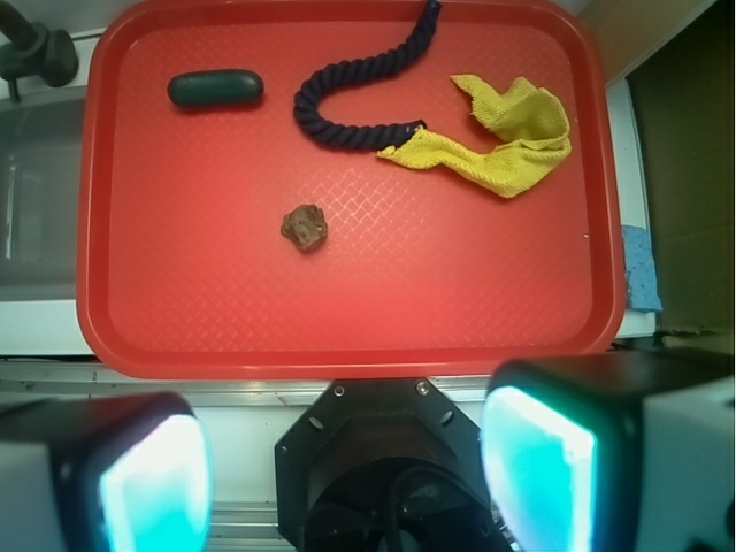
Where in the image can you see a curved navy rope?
(354,73)

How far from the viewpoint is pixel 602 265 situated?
0.934 ft

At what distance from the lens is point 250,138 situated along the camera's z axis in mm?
293

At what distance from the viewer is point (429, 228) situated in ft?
0.951

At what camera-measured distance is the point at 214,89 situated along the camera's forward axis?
277 mm

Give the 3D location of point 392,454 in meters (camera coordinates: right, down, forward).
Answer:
(0.022, 0.090, 0.195)

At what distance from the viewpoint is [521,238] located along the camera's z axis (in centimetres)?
29.1

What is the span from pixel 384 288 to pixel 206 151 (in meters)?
0.175

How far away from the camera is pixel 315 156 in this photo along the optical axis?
0.292m

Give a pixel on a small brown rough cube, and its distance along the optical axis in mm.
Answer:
(305,225), 260 mm

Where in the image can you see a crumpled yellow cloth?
(506,171)

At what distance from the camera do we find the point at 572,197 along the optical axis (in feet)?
0.964

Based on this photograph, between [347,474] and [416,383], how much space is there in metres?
0.094

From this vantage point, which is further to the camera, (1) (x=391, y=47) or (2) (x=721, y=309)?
(1) (x=391, y=47)

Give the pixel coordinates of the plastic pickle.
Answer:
(215,87)

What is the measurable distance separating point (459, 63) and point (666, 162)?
0.184m

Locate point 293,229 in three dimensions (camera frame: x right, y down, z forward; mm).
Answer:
(-38, -36, 261)

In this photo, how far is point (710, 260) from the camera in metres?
0.247

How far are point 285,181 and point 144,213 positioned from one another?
11.3 centimetres

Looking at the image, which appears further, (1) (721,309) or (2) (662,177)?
(2) (662,177)

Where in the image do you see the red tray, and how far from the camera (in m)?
(346, 334), 0.283 m

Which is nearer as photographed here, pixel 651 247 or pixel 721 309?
pixel 721 309
